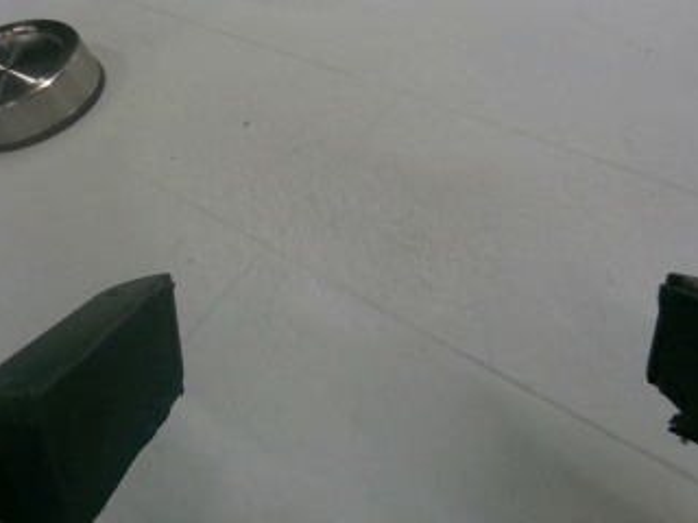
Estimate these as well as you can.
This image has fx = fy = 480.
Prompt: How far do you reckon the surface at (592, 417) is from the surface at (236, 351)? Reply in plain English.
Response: Just about 10.9 cm.

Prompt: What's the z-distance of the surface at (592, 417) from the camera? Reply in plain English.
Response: That's 13.0 cm.

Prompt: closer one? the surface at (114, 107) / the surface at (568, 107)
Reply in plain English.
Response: The surface at (568, 107) is in front.

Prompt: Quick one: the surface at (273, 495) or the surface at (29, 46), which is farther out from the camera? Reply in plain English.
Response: The farther one is the surface at (29, 46).

